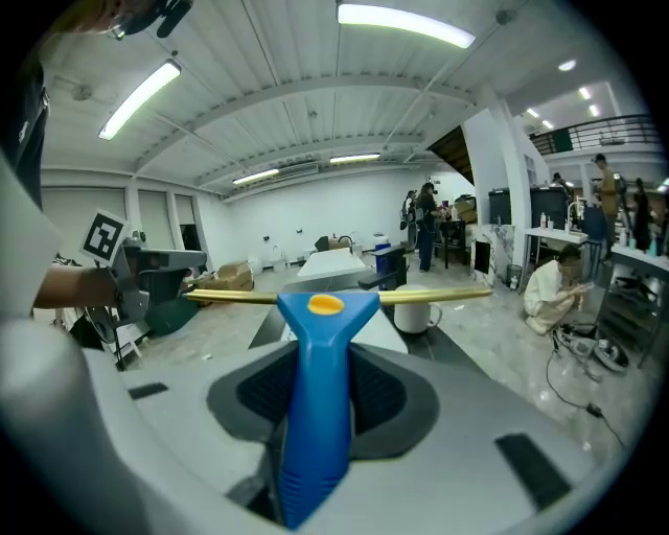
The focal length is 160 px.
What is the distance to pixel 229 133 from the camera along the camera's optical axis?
1.887m

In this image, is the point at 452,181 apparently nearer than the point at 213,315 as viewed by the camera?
No

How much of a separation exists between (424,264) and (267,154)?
3956mm

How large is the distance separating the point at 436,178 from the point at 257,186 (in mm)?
5826

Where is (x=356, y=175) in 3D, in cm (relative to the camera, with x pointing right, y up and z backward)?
(95.8, 282.9, -439.8)

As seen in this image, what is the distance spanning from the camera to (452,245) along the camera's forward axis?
2.697 m

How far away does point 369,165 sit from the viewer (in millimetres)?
4052

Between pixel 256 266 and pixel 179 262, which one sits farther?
pixel 256 266

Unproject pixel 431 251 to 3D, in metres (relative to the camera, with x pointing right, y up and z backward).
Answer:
(1.846, 0.275, -2.457)

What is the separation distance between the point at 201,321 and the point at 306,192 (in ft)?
14.078

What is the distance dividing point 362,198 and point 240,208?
395.8cm

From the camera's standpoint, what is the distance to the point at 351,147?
9.950 ft

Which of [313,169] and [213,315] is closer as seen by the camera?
[213,315]

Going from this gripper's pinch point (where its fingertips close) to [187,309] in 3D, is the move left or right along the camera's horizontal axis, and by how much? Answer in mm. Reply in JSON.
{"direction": "left", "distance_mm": 2475}

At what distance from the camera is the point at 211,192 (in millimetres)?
3824

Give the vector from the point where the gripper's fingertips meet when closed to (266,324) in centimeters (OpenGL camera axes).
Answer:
(-19.3, -14.0, -38.7)

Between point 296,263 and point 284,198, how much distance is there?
7.084 feet

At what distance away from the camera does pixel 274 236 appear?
16.330 ft

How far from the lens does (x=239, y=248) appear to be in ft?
16.669

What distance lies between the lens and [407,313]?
310mm

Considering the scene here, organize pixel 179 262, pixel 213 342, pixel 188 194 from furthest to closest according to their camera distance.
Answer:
pixel 188 194
pixel 213 342
pixel 179 262

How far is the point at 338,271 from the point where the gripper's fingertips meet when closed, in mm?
1599

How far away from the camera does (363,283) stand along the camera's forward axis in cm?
37.3

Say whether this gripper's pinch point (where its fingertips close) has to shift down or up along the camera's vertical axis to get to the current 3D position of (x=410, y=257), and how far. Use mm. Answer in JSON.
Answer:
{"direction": "up", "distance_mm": 283}

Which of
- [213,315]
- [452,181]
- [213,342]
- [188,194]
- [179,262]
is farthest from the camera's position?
[452,181]

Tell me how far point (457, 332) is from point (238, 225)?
19.473 feet

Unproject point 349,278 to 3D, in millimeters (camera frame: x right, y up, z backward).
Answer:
(118, -57, -771)
